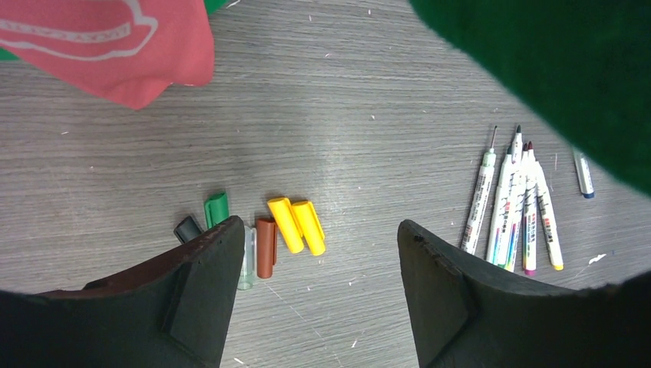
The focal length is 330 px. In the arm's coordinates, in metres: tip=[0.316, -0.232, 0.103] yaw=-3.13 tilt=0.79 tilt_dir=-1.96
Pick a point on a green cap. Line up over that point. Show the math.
Green cap: pixel (216, 206)
Going straight down, the gripper lands at: (277, 195)
Gap right in the image ≈ -0.039 m
Gap up in the image ≈ -0.004 m
Image right, in the arm's axes = (cos(yaw), sin(yaw)) = (cos(-3.13), sin(-3.13)) = (-1.000, -0.012)
Image up, in the arm's axes = (-sin(yaw), cos(yaw)) = (0.012, -1.000)
Move = gap right * image right + gap up * image up = -0.039 * (-1.000, -0.012) + (-0.004) * (0.012, -1.000) = (0.039, 0.004) m
New position = tip + move = (0.316, -0.232) + (0.039, 0.004) = (0.355, -0.228) m
Distance to move = sqrt(0.039^2 + 0.004^2) = 0.039 m
Lined up already (within 0.02 m)? 0.039 >= 0.02, so no
